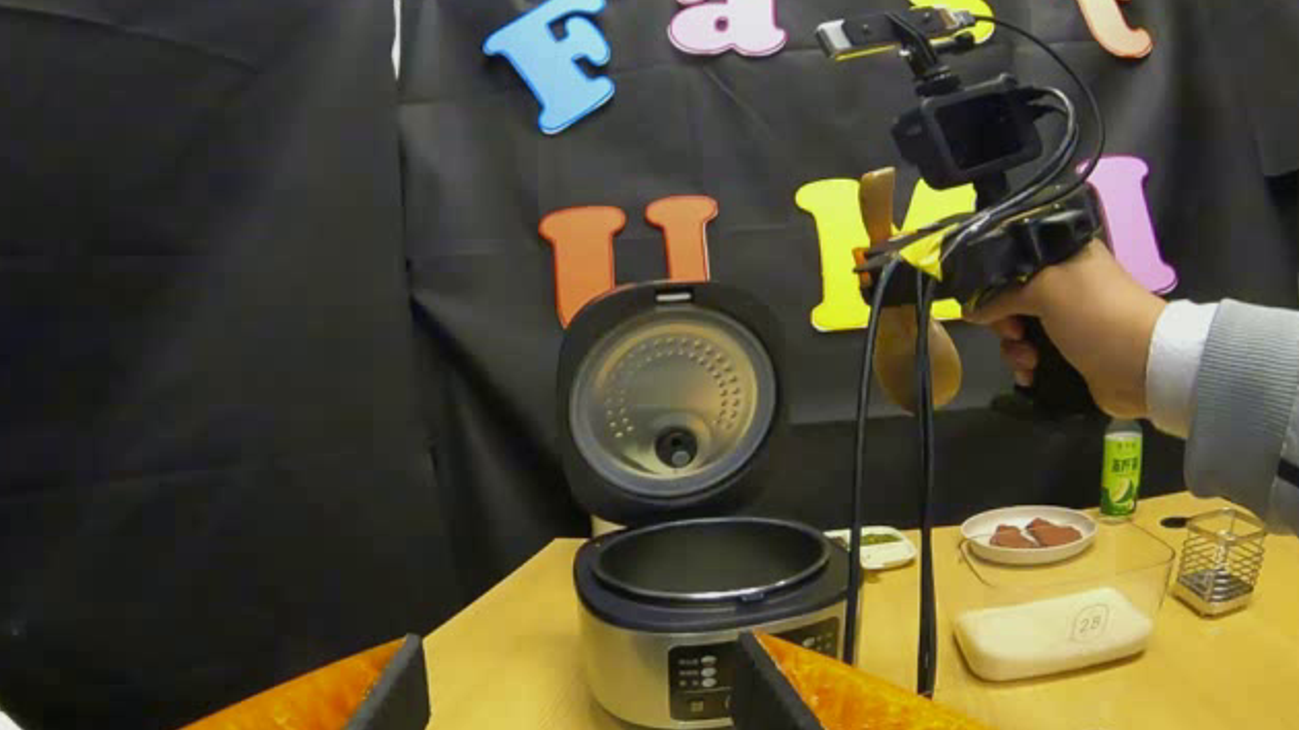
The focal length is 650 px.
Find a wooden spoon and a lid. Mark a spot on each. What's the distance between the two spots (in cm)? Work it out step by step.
Wooden spoon: pixel (947, 382), depth ≈ 36.6 cm
Lid: pixel (673, 392), depth ≈ 59.9 cm
Gap across the image ≈ 14.9 cm
Depth gap = 59.9 - 36.6 = 23.3 cm
Total distance = sqrt(gap across the image^2 + depth gap^2) = sqrt(14.9^2 + 23.3^2) = 27.7 cm
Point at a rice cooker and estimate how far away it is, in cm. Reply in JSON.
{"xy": [710, 574], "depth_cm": 48.7}
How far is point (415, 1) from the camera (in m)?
1.25
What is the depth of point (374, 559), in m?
1.05
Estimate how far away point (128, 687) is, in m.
0.64
